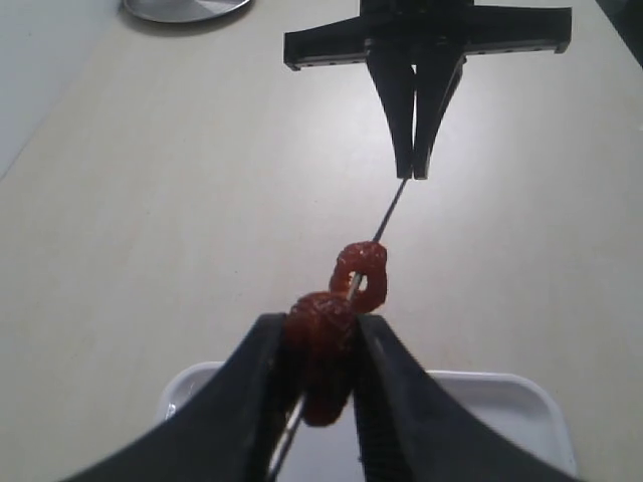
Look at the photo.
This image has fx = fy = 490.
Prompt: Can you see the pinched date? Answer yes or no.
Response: yes

